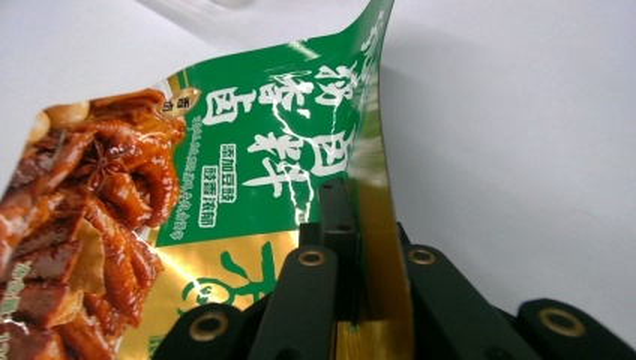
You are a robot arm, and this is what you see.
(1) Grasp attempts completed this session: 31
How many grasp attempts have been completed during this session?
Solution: 31 grasp attempts
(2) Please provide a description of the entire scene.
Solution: A black robotic gripper is positioned at a green and gold food packet bearing white Chinese characters and a picture of glossy, reddish-brown cooked food. The background is a plain, pale surface, and part of a translucent object is visible at the top edge.
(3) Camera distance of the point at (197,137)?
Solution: 0.15 meters
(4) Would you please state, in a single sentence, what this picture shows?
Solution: The picture shows a black gripper at the edge of a shiny printed food packet above a pale surface.
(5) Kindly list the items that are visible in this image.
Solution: Green and gold food packet, black gripper, translucent object, pale surface
